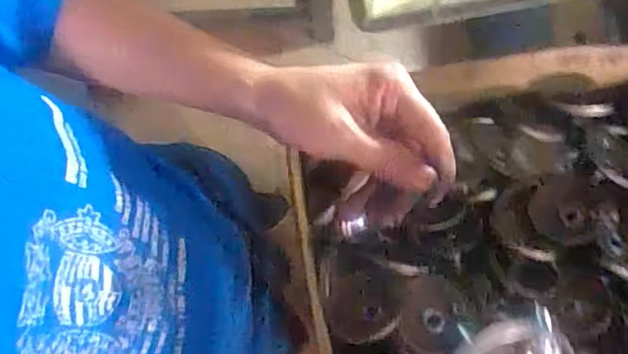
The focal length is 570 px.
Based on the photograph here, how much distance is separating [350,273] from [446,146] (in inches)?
12.06

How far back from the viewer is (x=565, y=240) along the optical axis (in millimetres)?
573

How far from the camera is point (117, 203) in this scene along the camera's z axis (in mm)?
333

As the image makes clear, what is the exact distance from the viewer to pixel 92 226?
0.313m

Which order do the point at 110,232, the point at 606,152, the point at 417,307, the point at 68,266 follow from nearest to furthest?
1. the point at 68,266
2. the point at 110,232
3. the point at 417,307
4. the point at 606,152

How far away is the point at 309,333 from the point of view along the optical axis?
0.566 meters

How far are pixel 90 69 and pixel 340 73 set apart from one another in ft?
0.604

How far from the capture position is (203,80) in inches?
13.24

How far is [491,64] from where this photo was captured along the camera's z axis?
0.604m

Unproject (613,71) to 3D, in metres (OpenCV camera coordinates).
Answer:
(0.333, -0.116, 0.612)

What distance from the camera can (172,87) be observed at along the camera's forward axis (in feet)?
1.179

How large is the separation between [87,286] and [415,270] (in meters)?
0.349

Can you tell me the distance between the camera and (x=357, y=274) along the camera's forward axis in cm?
57.7

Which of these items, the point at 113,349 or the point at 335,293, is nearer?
the point at 113,349

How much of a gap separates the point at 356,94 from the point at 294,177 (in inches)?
10.90

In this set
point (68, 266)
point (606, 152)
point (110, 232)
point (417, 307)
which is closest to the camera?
point (68, 266)

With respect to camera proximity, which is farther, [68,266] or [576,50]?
[576,50]

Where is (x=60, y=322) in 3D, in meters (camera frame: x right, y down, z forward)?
(-0.119, 0.068, 0.279)

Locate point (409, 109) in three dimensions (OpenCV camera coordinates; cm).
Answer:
(5.1, -3.6, 29.7)

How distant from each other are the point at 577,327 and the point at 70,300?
1.571 feet

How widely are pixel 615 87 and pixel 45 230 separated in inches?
23.88

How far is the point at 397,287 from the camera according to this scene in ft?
1.876

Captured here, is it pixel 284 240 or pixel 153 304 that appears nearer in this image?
pixel 153 304
